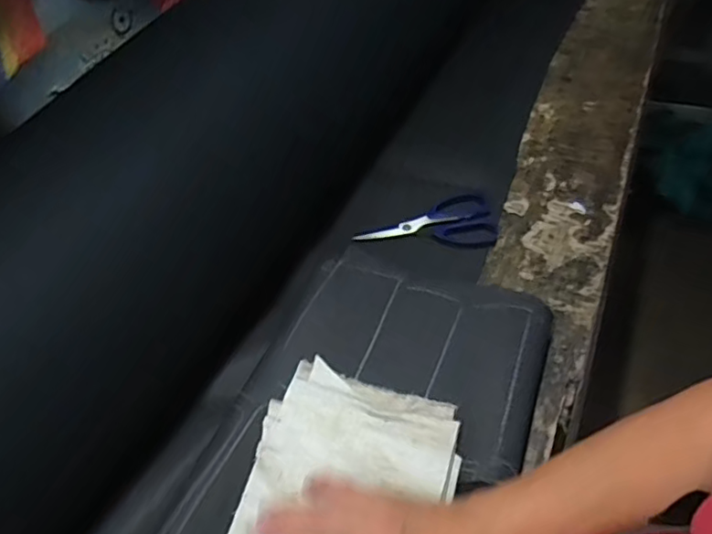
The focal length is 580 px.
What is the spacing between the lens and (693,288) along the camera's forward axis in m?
1.465

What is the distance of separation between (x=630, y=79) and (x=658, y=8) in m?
0.214

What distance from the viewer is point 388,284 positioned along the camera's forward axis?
64.5cm

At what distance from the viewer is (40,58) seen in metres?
0.625

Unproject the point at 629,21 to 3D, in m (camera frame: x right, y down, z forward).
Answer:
(0.468, -0.420, 0.999)

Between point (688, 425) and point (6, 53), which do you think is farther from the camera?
point (6, 53)

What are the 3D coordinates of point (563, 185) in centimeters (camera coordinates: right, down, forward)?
(27.5, -10.8, 77.3)

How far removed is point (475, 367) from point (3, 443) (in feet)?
1.424

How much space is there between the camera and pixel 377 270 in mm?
651

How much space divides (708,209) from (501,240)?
1261 millimetres

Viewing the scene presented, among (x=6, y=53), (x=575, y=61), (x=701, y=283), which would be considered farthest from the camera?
(x=701, y=283)

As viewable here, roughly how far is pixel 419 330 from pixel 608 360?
3.722ft

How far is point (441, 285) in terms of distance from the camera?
2.097 ft

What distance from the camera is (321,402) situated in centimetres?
54.3

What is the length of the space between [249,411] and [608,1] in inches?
36.74

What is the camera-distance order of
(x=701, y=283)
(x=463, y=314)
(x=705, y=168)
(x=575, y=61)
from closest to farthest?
(x=463, y=314)
(x=575, y=61)
(x=701, y=283)
(x=705, y=168)

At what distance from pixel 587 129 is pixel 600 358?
916mm

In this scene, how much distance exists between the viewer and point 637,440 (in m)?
0.365

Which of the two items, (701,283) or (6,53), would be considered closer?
(6,53)

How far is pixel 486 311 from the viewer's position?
0.604 meters

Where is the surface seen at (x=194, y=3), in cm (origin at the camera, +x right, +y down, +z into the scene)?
(-22.6, -36.8, 81.4)

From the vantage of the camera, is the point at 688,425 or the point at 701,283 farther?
the point at 701,283

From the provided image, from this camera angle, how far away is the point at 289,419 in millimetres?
536
